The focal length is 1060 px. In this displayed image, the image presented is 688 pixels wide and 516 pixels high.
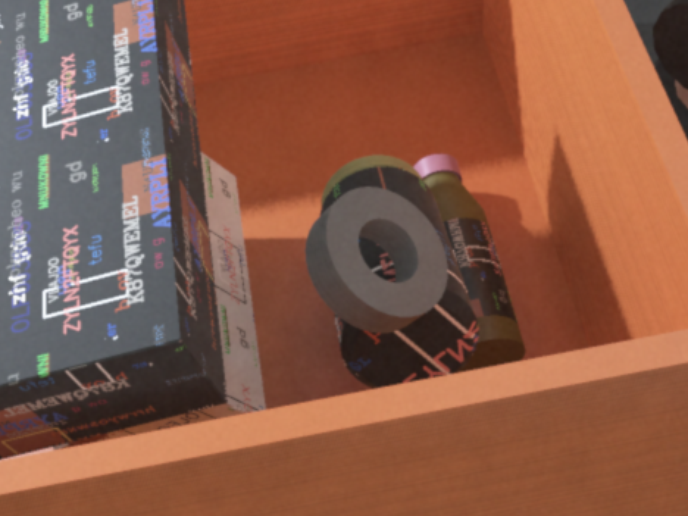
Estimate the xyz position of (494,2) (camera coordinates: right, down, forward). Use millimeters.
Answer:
(101, -171, 705)

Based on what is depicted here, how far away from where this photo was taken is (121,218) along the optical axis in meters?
0.419

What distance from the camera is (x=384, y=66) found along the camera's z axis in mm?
762

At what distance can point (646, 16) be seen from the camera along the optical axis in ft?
2.522

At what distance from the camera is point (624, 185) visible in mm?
486

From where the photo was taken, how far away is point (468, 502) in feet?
1.490

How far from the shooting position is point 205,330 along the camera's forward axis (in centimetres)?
42.4

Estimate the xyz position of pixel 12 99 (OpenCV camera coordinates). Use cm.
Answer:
(-14.6, -7.0, 46.8)

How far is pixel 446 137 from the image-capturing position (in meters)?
0.721

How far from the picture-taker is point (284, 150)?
0.728 meters

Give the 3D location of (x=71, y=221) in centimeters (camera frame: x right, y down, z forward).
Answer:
(-10.9, -1.5, 42.4)

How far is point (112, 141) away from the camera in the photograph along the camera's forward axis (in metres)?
0.442
